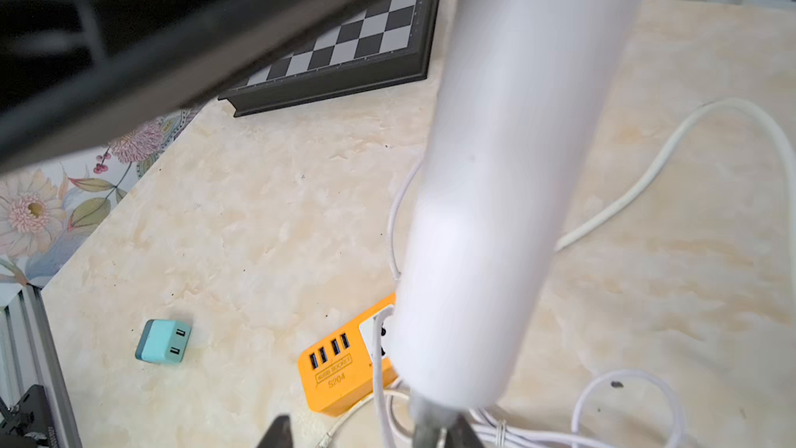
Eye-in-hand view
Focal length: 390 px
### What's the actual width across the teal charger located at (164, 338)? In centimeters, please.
4.8 cm

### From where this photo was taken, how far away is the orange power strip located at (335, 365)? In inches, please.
12.4 in

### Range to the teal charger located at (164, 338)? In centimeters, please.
42.0 cm

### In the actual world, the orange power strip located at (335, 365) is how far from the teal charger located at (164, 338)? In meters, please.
0.219 m

